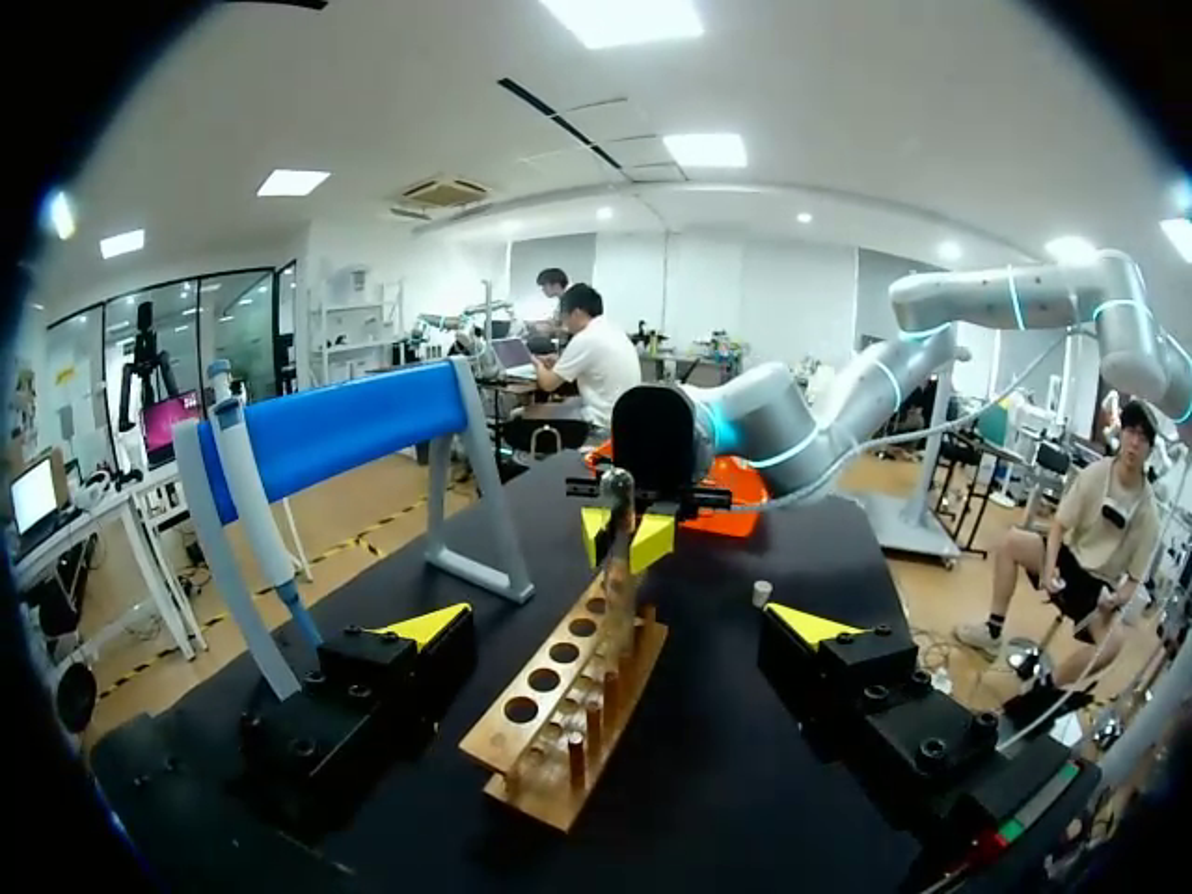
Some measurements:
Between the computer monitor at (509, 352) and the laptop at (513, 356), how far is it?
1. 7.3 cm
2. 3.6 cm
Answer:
2
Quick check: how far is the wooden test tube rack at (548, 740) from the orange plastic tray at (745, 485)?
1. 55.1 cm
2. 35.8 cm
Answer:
1
